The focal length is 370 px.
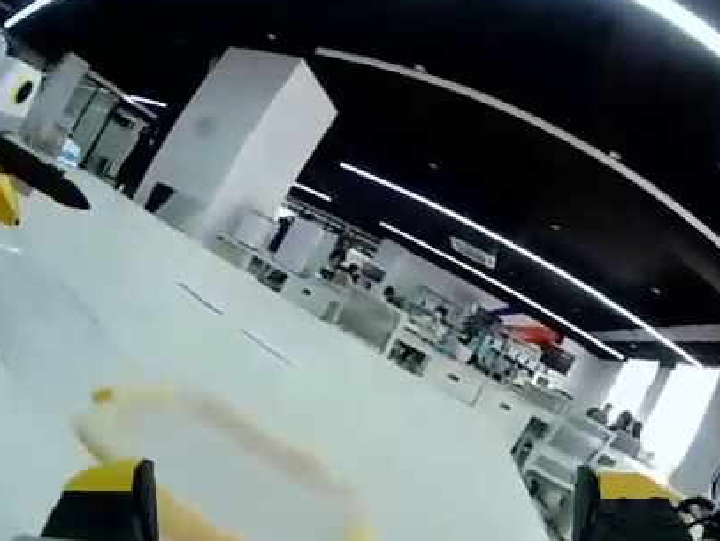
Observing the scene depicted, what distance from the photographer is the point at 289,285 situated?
2.752m

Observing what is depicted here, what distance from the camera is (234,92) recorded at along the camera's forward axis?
3255 millimetres

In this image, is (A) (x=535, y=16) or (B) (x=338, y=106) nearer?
(A) (x=535, y=16)

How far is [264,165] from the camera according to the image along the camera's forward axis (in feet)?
11.267

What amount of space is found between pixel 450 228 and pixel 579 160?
2351mm

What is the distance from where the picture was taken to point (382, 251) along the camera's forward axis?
519.4cm

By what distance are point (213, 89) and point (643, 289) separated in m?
5.322

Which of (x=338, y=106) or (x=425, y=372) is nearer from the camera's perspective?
(x=425, y=372)

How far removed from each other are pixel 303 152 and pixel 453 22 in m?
2.212

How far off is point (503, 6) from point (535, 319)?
4.012 metres

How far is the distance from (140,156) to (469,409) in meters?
4.156

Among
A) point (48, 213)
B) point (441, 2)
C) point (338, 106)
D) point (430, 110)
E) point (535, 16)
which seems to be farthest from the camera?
point (338, 106)

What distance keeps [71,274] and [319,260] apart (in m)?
2.563

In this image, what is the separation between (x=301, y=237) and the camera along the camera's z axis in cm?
288.0

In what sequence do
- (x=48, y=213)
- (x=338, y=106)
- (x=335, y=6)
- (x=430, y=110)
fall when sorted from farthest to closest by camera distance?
(x=338, y=106) > (x=430, y=110) > (x=335, y=6) > (x=48, y=213)

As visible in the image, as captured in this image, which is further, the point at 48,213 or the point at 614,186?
the point at 614,186

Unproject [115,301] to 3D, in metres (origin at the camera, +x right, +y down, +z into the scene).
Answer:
(-0.316, 0.033, 0.408)

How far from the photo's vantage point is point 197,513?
0.560 feet

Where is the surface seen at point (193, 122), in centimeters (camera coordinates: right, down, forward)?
(-166.0, -152.4, 330.2)

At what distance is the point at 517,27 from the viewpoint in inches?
72.18

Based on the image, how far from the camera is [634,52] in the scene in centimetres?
141.4

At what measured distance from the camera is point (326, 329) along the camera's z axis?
3.634 feet

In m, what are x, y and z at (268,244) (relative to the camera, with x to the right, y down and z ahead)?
(-0.785, -0.227, 3.137)
